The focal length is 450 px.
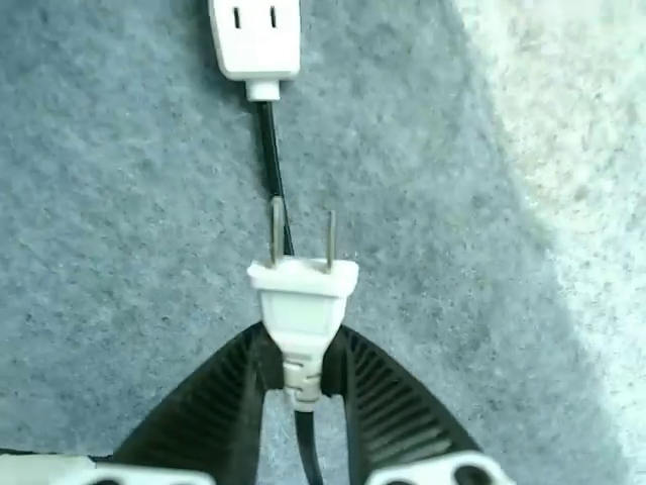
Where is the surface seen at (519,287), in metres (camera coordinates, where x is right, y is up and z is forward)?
(0.087, -0.021, 0.215)

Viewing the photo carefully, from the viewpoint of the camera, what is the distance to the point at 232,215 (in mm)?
189

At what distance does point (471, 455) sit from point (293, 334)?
5.2cm

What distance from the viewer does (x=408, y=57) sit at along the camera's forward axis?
18.1 cm

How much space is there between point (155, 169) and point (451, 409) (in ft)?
0.583

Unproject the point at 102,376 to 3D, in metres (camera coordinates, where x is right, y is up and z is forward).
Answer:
(-0.101, -0.058, 0.200)

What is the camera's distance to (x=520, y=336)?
22.2 cm

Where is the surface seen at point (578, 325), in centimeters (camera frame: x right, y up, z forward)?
(12.0, -4.1, 22.5)

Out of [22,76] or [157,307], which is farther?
[157,307]

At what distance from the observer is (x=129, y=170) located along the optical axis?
7.07 inches

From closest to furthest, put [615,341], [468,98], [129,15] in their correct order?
[129,15]
[468,98]
[615,341]

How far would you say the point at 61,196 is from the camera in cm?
17.9

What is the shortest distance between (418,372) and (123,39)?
188mm

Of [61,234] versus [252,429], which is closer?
[252,429]

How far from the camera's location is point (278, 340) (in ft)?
0.380

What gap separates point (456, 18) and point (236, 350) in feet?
0.496

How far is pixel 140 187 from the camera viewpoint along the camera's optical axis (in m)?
0.182

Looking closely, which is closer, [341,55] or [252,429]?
[252,429]

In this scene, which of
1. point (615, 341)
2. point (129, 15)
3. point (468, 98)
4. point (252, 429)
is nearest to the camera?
point (252, 429)

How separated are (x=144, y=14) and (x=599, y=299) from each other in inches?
9.18

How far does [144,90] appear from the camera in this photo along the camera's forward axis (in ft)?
0.567

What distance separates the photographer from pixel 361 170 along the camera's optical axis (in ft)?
0.623

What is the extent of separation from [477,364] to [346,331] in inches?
5.03
